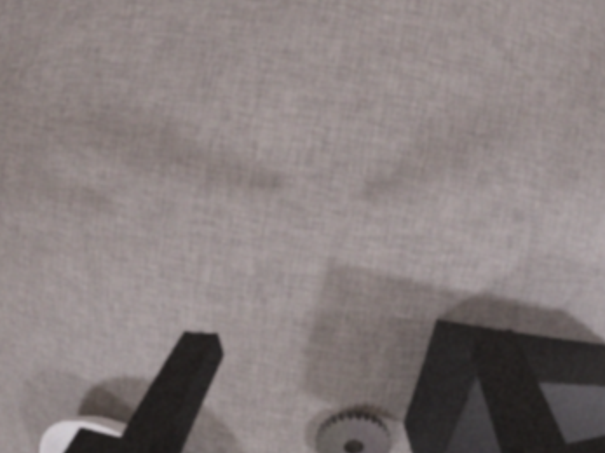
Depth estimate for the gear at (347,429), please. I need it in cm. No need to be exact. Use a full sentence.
From the look of it, the gear at (347,429) is 19 cm from the camera.

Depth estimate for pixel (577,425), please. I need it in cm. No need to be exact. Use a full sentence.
From the look of it, pixel (577,425) is 13 cm from the camera.

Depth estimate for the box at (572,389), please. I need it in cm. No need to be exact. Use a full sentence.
From the look of it, the box at (572,389) is 13 cm from the camera.

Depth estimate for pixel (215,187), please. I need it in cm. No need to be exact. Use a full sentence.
From the look of it, pixel (215,187) is 19 cm from the camera.

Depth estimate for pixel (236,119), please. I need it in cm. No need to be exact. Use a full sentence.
From the look of it, pixel (236,119) is 19 cm from the camera.

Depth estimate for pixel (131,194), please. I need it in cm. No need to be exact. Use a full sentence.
From the look of it, pixel (131,194) is 20 cm from the camera.

